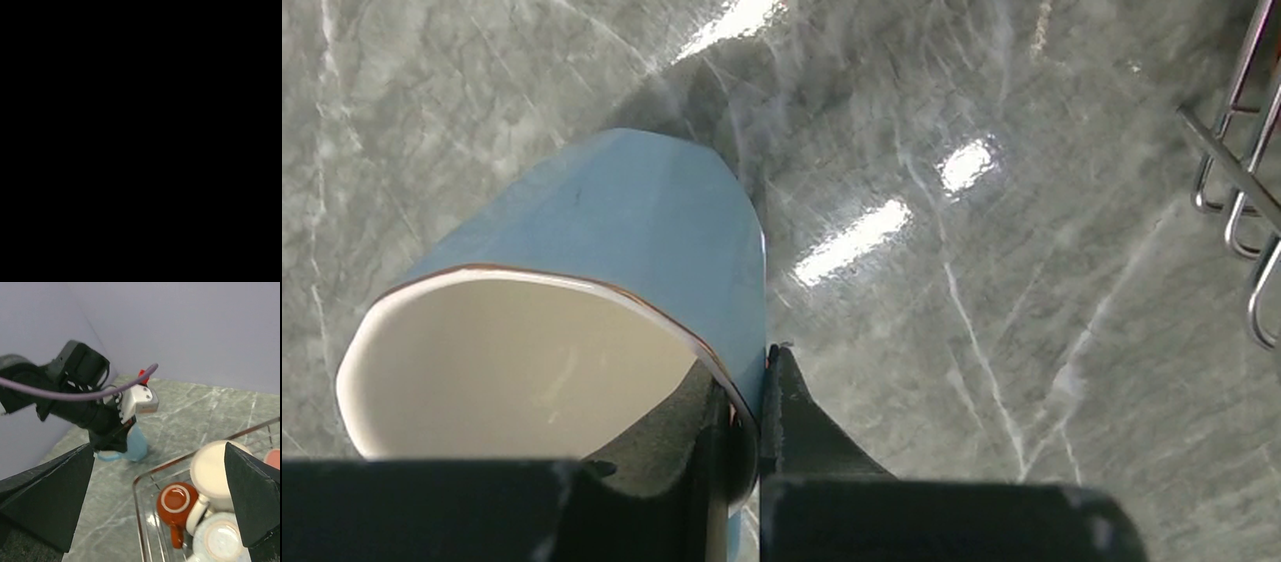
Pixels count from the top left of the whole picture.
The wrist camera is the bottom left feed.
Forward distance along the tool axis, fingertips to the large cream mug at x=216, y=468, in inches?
~3.5 in
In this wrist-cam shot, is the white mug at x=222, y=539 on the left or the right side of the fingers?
Right
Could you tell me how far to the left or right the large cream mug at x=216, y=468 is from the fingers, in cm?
Right: 8.4 cm
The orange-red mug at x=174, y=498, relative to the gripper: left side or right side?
Right
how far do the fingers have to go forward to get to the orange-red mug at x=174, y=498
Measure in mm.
~71 mm
